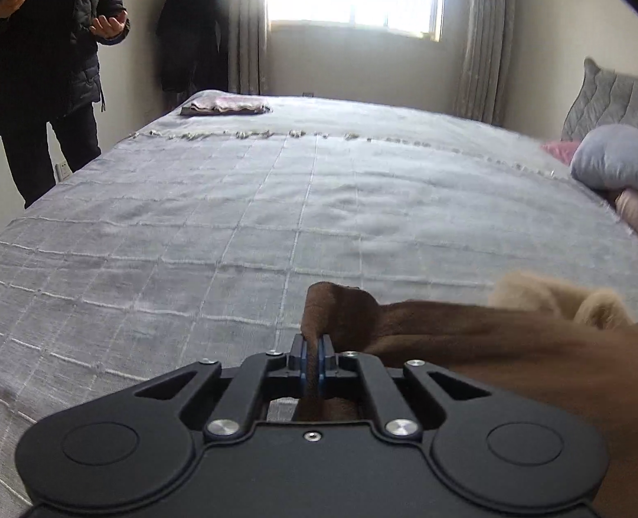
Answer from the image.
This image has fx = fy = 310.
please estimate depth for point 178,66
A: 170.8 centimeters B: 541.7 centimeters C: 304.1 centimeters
A
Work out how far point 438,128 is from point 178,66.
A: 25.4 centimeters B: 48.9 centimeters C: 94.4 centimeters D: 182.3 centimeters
D
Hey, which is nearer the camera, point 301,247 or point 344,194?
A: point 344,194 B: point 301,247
B
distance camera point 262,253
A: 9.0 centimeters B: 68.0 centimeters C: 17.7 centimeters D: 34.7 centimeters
D
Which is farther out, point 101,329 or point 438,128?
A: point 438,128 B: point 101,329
A
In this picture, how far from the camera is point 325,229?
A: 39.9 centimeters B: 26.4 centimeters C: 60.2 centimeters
A
